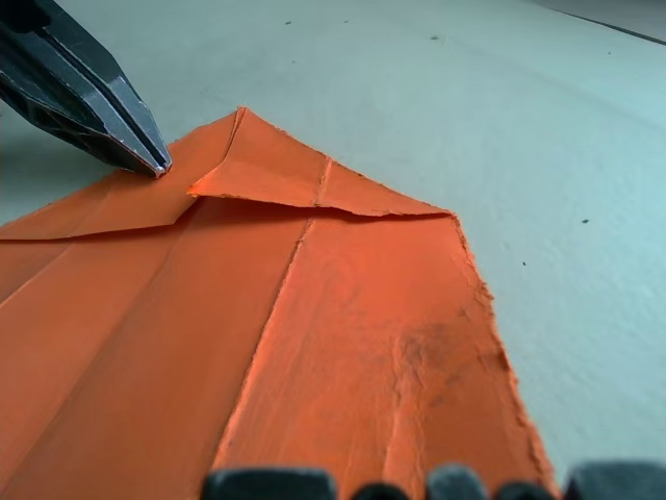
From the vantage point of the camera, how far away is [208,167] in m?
0.14

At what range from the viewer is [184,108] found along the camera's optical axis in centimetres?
16.0

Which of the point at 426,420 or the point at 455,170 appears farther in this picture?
the point at 455,170

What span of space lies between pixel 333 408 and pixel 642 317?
0.250 ft

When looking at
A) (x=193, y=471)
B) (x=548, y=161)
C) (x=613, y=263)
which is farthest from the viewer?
(x=548, y=161)

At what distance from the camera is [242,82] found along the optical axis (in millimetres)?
171

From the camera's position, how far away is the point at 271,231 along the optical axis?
0.12 metres

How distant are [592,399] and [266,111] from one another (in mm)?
136

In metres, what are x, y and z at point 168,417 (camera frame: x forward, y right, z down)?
(0.089, -0.036, 0.037)

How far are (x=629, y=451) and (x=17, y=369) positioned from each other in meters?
0.14

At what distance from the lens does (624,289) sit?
0.10m

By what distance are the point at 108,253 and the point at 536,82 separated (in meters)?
0.16

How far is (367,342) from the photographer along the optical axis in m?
0.10

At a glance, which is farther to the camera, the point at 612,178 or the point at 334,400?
the point at 612,178

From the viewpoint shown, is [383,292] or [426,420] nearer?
[426,420]

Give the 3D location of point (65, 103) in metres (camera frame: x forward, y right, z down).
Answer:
(0.121, -0.081, -0.043)

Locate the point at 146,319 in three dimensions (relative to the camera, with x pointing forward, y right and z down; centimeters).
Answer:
(10.8, -5.0, 1.9)

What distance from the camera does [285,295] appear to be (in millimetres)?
107

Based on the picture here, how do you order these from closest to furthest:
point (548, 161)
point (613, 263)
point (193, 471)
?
1. point (193, 471)
2. point (613, 263)
3. point (548, 161)

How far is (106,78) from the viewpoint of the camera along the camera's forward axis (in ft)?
0.41

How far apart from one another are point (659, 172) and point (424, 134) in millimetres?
73

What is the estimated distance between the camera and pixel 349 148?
140 millimetres

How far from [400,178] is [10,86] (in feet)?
0.40
